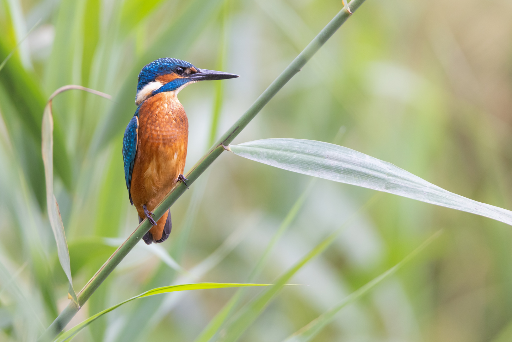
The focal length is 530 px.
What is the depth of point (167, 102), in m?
0.397
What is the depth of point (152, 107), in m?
0.402
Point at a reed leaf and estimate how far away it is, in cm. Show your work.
Pixel: (49, 186)
Edge pixels: (55, 91), (78, 306)
Span in pixels = sqrt((78 - 55)^2 + (306 - 91)^2) = 216 px
Real span: about 14.3 cm
Depth = focal length * real span / span in pixels = 530 * 14.3 / 216 = 35.1 cm
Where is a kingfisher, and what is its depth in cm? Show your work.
Pixel: (159, 138)
Edge pixels: (144, 241), (172, 58)
Span in pixels = sqrt((172 - 144)^2 + (241 - 58)^2) = 185 px
Real span: about 14.4 cm
Depth = focal length * real span / span in pixels = 530 * 14.4 / 185 = 41.3 cm
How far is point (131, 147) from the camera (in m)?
0.427
